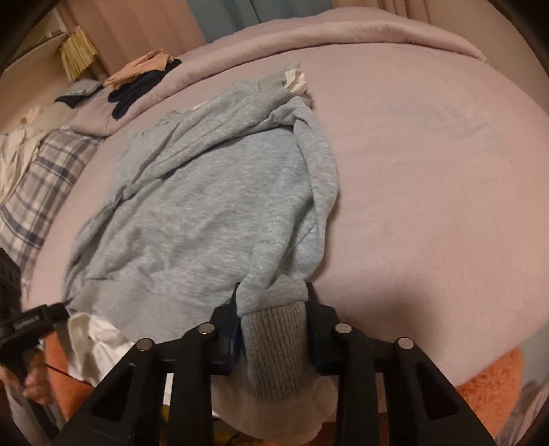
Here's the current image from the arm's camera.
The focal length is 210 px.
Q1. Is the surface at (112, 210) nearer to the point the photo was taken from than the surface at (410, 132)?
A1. No.

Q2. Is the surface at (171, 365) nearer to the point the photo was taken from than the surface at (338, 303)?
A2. Yes.

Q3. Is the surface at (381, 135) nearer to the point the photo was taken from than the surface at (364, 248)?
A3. No.

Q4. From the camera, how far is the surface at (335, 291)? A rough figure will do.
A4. About 4 inches.

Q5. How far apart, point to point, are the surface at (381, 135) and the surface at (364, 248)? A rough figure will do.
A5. About 5 inches.

